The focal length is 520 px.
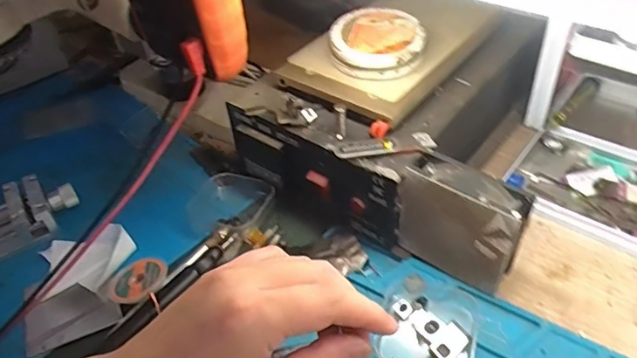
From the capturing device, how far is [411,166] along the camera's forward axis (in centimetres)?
35.4

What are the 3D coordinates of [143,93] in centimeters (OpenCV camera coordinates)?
(-20.3, -9.9, 60.1)

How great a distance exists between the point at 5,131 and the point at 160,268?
11.72 inches

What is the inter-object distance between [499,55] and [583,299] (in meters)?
0.21

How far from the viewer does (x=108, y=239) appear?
0.43 metres

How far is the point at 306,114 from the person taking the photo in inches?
15.40

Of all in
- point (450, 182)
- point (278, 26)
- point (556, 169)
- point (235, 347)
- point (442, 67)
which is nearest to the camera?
point (235, 347)

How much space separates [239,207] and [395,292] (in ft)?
0.54

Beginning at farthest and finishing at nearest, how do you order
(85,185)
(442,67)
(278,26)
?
1. (278,26)
2. (85,185)
3. (442,67)

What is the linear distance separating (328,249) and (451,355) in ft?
0.40

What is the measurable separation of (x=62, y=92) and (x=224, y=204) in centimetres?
28.1

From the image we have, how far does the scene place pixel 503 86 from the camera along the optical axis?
18.35 inches

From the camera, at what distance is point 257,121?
40.9 cm

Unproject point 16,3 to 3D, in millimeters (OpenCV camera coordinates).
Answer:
(-203, -117, 347)

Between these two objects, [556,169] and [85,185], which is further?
[85,185]

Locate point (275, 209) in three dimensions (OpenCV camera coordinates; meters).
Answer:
(-0.036, 0.026, 0.432)

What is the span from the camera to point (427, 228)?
0.37 meters

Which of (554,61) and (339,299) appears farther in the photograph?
(554,61)

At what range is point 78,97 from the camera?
1.960ft

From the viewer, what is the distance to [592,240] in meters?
0.40

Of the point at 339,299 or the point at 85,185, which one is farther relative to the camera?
the point at 85,185

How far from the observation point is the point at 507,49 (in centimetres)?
44.2

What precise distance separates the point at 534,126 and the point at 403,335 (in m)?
0.26
